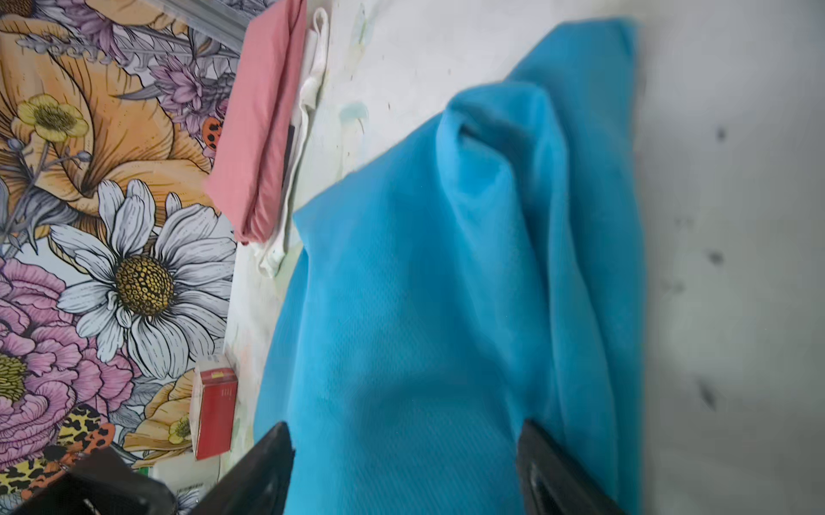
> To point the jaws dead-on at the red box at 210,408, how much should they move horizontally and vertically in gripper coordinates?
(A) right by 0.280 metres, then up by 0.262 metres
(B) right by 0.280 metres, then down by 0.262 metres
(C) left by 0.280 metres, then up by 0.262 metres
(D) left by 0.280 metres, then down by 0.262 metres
(D)
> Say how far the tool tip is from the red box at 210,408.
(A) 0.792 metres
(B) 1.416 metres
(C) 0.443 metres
(C)
